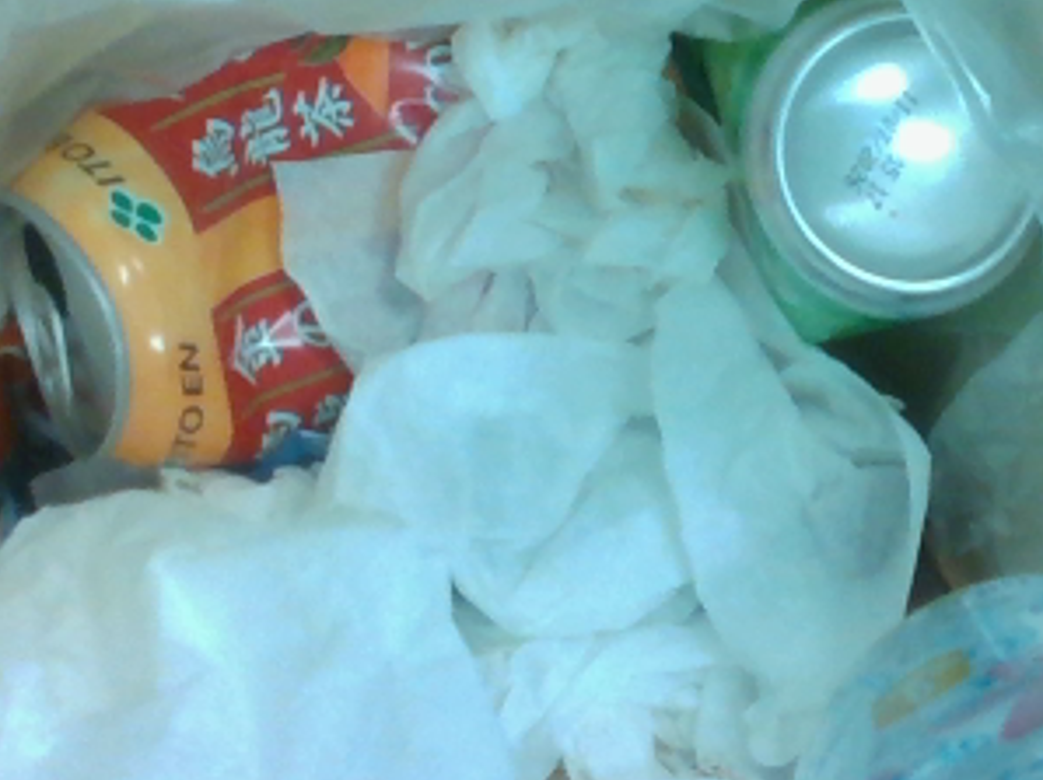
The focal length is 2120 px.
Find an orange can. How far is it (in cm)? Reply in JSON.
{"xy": [169, 264], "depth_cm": 42.6}
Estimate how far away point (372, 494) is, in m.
0.423
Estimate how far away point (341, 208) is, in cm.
44.6
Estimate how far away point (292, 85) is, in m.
0.442
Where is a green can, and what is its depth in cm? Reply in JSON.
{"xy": [883, 183], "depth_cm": 39.6}
